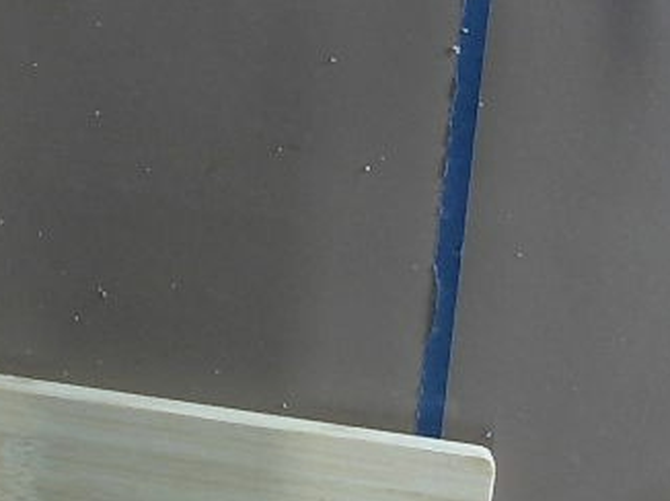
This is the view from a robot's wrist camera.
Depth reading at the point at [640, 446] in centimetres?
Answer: Around 35.6 cm.
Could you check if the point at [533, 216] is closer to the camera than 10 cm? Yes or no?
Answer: No
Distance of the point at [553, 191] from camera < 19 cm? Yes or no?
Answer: No
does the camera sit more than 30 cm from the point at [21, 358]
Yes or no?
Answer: Yes
